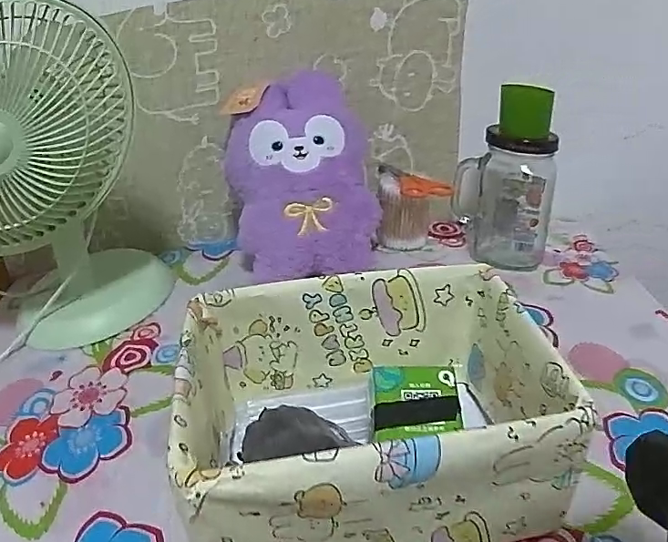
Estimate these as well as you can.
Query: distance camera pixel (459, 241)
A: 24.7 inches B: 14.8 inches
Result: A
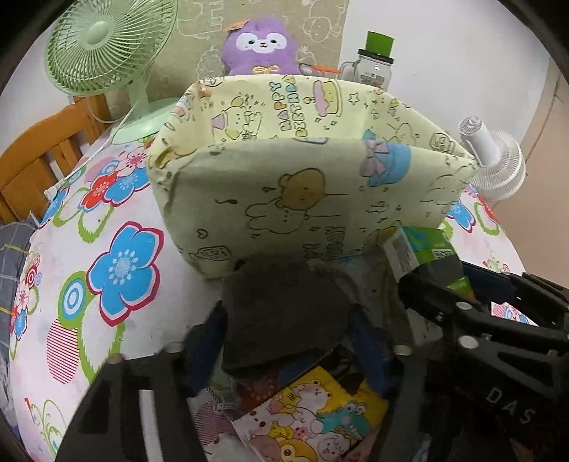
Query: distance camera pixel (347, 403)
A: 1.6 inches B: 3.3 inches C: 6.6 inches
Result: B
